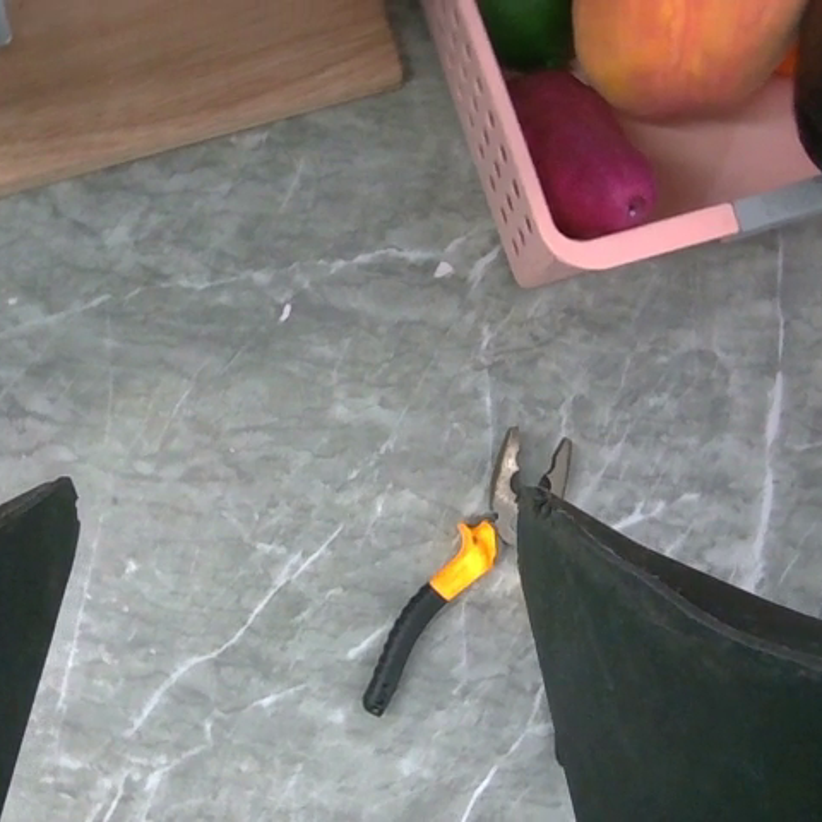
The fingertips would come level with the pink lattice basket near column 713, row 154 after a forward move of 22 centimeters.
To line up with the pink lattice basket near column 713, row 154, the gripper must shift right.
